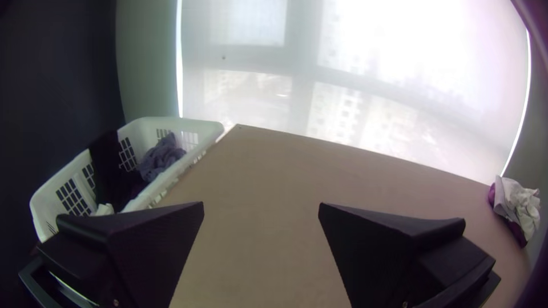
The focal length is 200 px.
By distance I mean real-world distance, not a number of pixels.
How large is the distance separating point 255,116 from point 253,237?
2.082 feet

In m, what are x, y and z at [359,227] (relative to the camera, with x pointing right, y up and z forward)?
(0.041, -0.029, 0.070)

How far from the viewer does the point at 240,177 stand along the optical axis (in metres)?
0.39

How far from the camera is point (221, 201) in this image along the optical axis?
33.9 cm

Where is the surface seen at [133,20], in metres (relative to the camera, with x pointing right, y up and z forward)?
(-0.703, 0.763, 0.722)

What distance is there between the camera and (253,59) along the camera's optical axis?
2.292ft

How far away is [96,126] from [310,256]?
1.34 m

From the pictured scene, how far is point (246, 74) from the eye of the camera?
74.3 cm

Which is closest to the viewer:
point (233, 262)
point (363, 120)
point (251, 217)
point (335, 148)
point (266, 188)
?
point (233, 262)

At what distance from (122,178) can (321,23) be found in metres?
0.87

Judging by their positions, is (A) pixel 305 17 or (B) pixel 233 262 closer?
(B) pixel 233 262

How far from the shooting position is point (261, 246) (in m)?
0.27

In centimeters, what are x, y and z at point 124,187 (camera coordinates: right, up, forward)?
(-44.1, -9.8, 52.3)

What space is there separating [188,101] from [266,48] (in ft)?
1.54

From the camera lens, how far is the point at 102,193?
0.48 m

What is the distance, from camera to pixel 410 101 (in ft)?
1.90

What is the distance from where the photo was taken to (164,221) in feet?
0.22

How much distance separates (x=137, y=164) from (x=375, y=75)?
37.70 inches

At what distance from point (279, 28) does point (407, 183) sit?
644 mm

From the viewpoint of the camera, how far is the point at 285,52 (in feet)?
2.14

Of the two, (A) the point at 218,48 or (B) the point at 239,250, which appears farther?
(A) the point at 218,48

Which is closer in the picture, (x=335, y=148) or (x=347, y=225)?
(x=347, y=225)

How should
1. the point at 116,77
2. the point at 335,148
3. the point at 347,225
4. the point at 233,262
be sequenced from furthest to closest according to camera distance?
1. the point at 116,77
2. the point at 335,148
3. the point at 233,262
4. the point at 347,225
